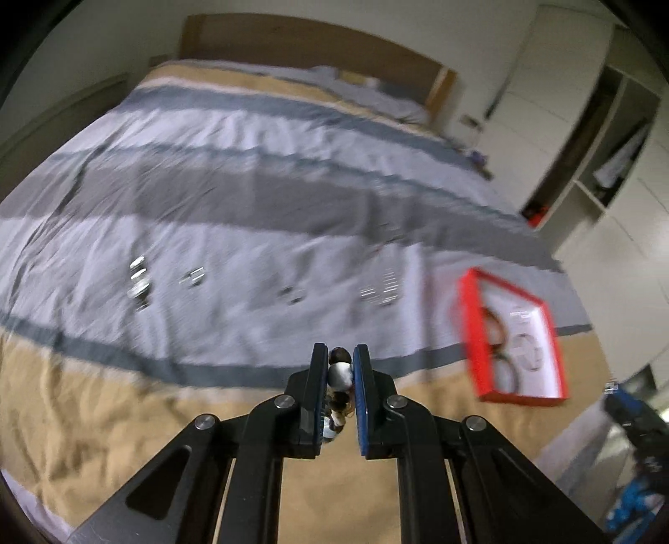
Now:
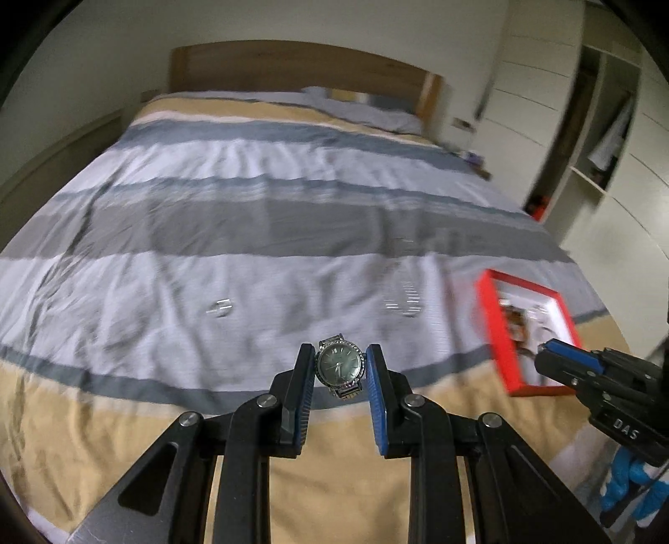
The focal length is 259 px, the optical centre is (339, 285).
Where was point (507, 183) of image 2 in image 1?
[507, 186]
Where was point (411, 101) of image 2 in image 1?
[421, 92]
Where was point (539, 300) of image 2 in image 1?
[523, 306]
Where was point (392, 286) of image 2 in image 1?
[371, 272]
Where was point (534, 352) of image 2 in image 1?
[510, 357]
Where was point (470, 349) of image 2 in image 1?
[442, 346]
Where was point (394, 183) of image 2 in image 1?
[389, 169]
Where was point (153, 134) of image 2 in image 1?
[156, 99]
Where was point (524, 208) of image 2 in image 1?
[521, 213]
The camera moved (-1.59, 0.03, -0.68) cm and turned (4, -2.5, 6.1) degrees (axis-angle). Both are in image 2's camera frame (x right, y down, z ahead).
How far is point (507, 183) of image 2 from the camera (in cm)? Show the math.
Same point in image 1: (507, 186)
Lens distortion: too large to triangulate
Depth by eye ≈ 147.5 cm
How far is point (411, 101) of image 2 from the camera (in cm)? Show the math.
Same point in image 1: (421, 92)
Lens distortion: too large to triangulate
Depth by eye ≈ 143.3 cm
